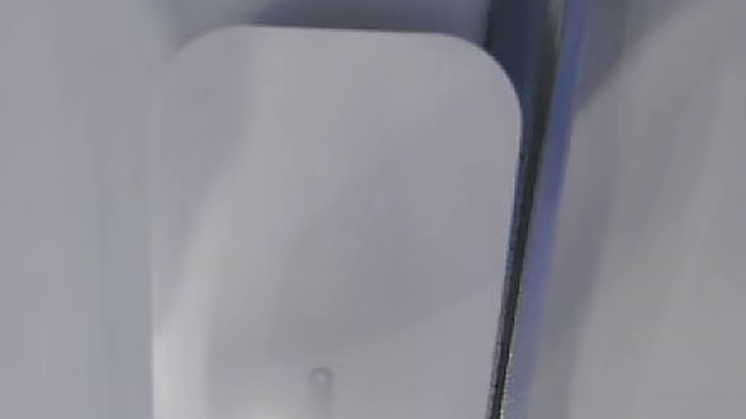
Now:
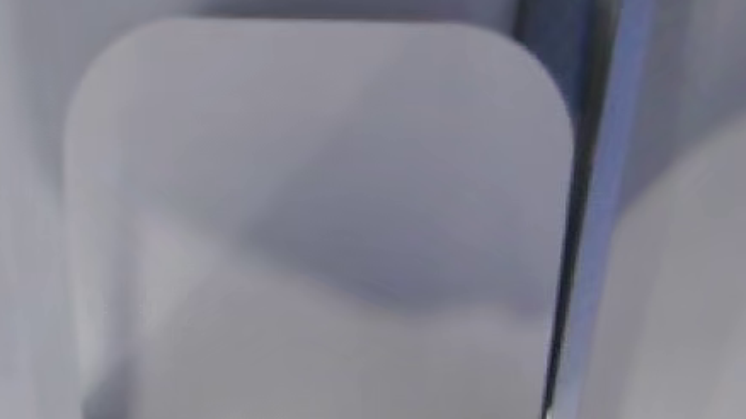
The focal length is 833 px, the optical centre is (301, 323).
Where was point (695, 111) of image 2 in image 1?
[627, 116]
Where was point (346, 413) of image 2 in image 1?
[348, 325]
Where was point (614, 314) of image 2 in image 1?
[567, 280]
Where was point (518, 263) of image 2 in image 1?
[477, 213]
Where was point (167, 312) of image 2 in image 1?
[217, 243]
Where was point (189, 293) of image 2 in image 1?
[234, 230]
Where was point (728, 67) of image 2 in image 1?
[651, 82]
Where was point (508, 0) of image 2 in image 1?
[478, 26]
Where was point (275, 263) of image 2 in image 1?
[298, 208]
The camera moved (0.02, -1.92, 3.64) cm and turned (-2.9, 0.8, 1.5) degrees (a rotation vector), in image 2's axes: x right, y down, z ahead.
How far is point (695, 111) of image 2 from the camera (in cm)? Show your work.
Same point in image 1: (627, 116)
Lens distortion: small
Corrected for the turn = (627, 116) rotated by (2.9, -0.8, -1.5) degrees = (612, 63)
Parallax in x = 612 − 695 = -83 px
Pixels from centre = 612 − 301 = 311 px
Depth = (focal length × move right − pixels from centre × move ahead) / parallax = (833 × 0.02 − 311 × 3.64) / (-83) = (16.66 − 1132.04) / (-83) = -1115.38 / (-83) = 13.4 cm
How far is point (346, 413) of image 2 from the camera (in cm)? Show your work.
Same point in image 1: (348, 325)
Lens distortion: small
Corrected for the turn = (348, 325) rotated by (2.9, -0.8, -1.5) degrees = (336, 282)
Parallax in y = 282 − 413 = -131 px
Pixels from centre = 282 − 323 = -41 px
Depth = (focal length × move down − pixels from centre × move ahead) / parallax = (833 × (-1.92) − (-41) × 3.64) / (-131) = (-1599.36 − (-149.24)) / (-131) = -1450.12 / (-131) = 11.1 cm
